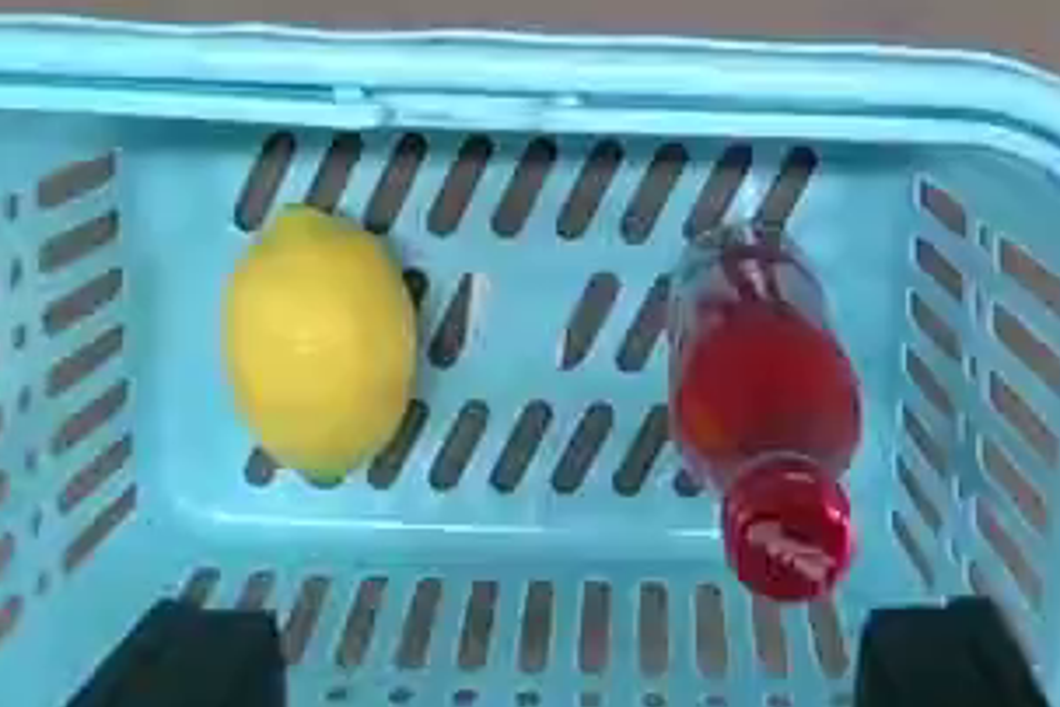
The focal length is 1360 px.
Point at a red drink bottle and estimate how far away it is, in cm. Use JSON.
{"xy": [760, 404], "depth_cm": 33.6}
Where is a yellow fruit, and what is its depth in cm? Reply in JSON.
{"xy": [323, 341], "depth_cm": 40.9}
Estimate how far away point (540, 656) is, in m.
0.432
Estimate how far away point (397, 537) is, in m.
0.481
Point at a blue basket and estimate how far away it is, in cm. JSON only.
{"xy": [449, 75], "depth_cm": 27.2}
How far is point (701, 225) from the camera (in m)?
0.463
